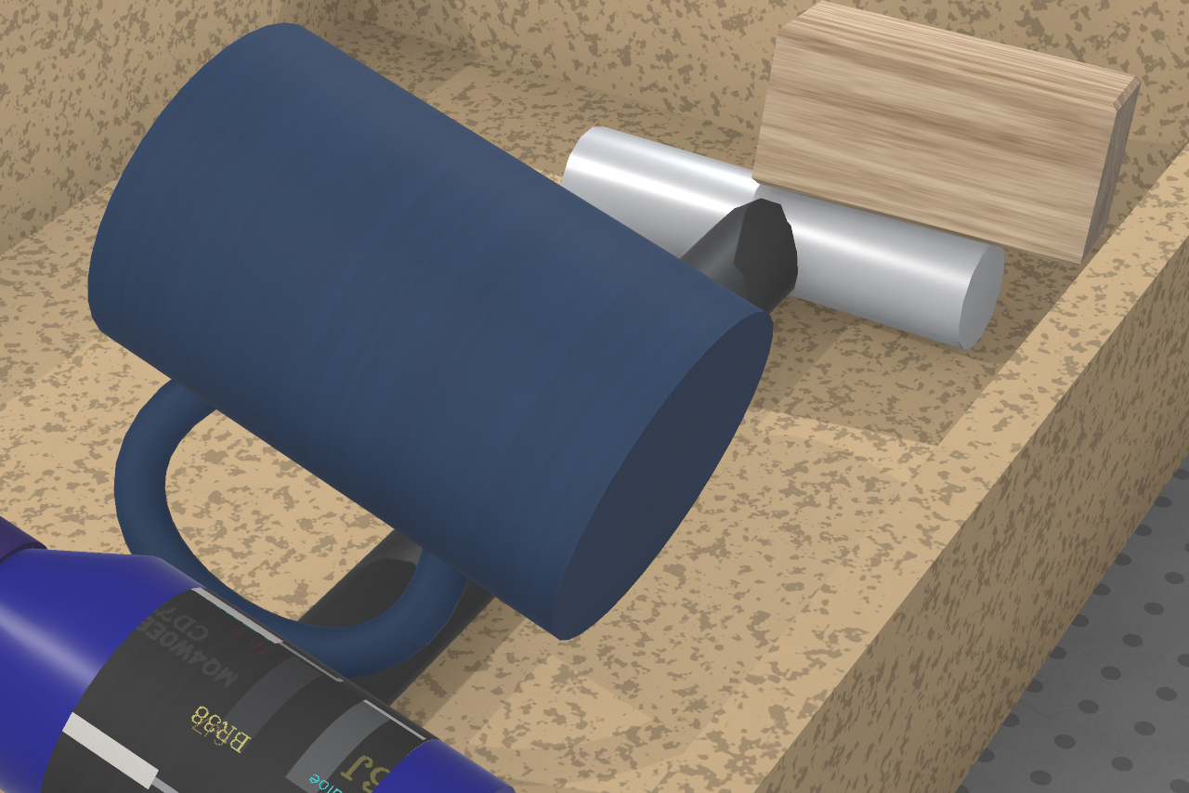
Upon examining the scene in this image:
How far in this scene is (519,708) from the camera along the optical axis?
20.06 inches

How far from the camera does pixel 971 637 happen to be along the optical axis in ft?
1.545

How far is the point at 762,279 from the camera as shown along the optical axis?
1.984 feet

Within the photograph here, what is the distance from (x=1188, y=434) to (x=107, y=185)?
0.289m

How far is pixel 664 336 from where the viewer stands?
0.442 metres

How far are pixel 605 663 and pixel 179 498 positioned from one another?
10.9 centimetres

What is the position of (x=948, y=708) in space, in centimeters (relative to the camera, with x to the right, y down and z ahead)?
(6.6, 5.8, 47.2)

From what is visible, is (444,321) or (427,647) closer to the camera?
(444,321)

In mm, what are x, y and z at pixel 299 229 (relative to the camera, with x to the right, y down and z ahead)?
(-52, -30, 452)

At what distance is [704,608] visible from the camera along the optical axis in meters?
0.536

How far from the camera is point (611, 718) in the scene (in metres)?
0.508

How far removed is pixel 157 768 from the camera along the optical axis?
1.372 ft

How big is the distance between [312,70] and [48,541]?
0.457 feet

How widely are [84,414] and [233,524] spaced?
0.057 meters

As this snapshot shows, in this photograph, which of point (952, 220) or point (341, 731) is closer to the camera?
point (341, 731)

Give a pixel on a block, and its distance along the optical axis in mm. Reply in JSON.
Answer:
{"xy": [945, 130], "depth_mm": 598}

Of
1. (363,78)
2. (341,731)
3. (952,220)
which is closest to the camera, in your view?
(341,731)

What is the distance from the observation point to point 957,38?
61.6 centimetres
